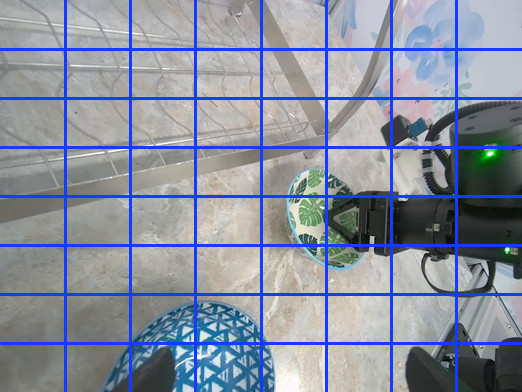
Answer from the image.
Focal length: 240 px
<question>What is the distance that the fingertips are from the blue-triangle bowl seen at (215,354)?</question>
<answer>About 0.157 m</answer>
